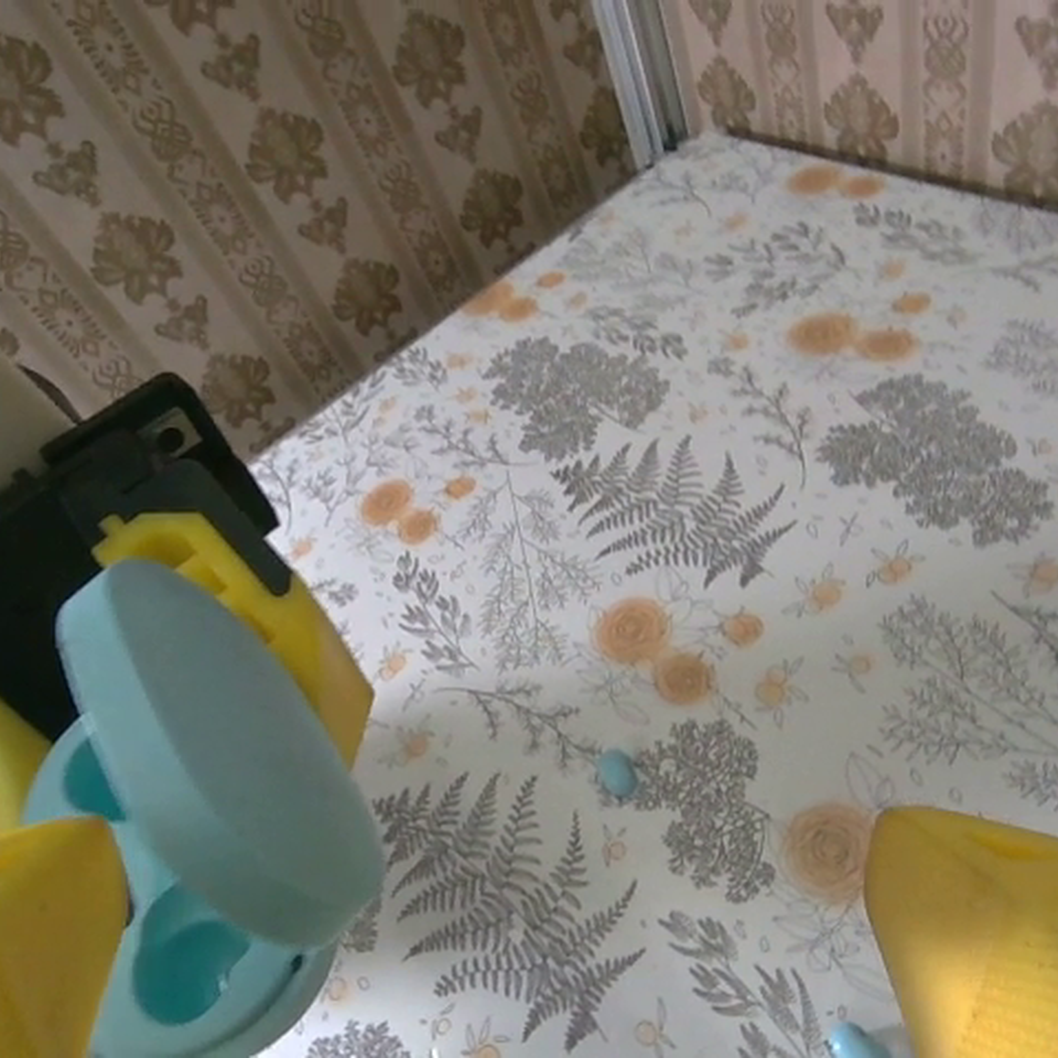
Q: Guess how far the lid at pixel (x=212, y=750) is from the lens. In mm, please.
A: I'd estimate 94 mm.
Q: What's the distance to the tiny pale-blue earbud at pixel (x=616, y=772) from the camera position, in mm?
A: It's roughly 398 mm from the lens.
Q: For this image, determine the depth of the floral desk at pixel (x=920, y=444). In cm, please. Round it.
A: The camera is 46 cm from the floral desk at pixel (x=920, y=444).
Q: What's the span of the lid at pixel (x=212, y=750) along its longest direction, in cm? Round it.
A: I'd put the lid at pixel (x=212, y=750) at 5 cm.
